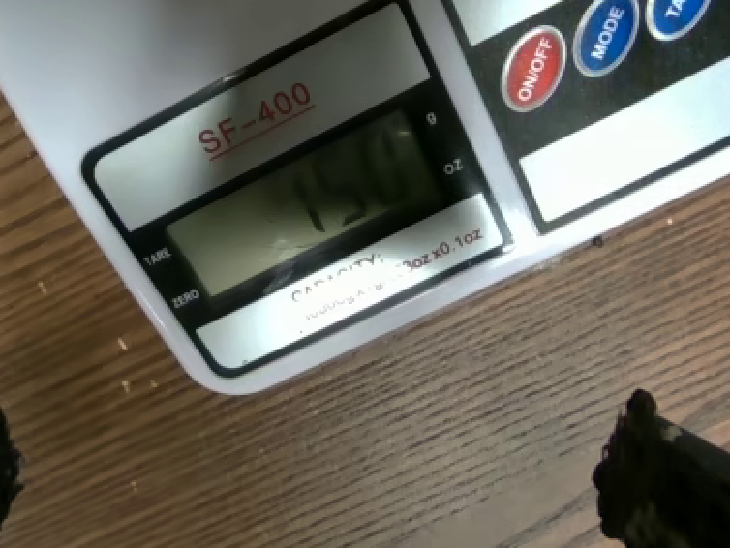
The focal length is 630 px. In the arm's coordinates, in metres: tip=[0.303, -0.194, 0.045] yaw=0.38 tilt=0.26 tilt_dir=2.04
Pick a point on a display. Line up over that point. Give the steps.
Display: pixel (361, 181)
Where the gripper would land: (322, 344)
Gap right in the image ≈ 0.006 m
Gap up in the image ≈ 0.035 m
Image right, in the arm's axes = (cos(yaw), sin(yaw)) = (cos(0.38), sin(0.38)) = (0.929, 0.371)
Image up, in the arm's axes = (-sin(yaw), cos(yaw)) = (-0.371, 0.929)
Move = gap right × image right + gap up × image up = 0.006 × (0.929, 0.371) + 0.035 × (-0.371, 0.929) = (-0.007, 0.035) m
Goal = tip + move = (0.303, -0.194) + (-0.007, 0.035) = (0.296, -0.159) m
Length of the move = √((-0.007)² + 0.035²) = 0.036 m
Lined up before the move (within 0.02 m)? 0.036 ≥ 0.02, so no
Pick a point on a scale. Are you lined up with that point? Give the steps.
Scale: pixel (365, 78)
Where the gripper would land: (322, 344)
Gap right in the image ≈ 0.007 m
Gap up in the image ≈ 0.054 m
Image right, in the arm's axes = (cos(yaw), sin(yaw)) = (cos(0.38), sin(0.38)) = (0.929, 0.371)
Image up, in the arm's axes = (-sin(yaw), cos(yaw)) = (-0.371, 0.929)
Move = gap right × image right + gap up × image up = 0.007 × (0.929, 0.371) + 0.054 × (-0.371, 0.929) = (-0.014, 0.053) m
Goal = tip + move = (0.303, -0.194) + (-0.014, 0.053) = (0.289, -0.141) m
Length of the move = √((-0.014)² + 0.053²) = 0.055 m
Lined up (within 0.02 m)? 0.055 ≥ 0.02, so no
